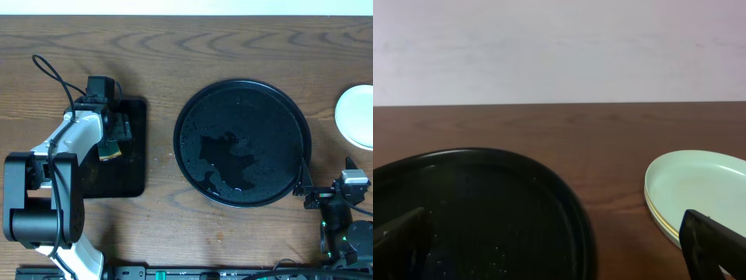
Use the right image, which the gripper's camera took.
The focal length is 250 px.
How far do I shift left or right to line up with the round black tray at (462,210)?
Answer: Roughly 12.2 cm to the left.
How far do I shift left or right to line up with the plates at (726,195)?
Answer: Roughly 23.1 cm to the right.
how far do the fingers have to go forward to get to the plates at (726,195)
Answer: Roughly 20.3 cm ahead of the tips.
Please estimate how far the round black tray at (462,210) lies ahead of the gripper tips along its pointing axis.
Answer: Still 19.4 cm.
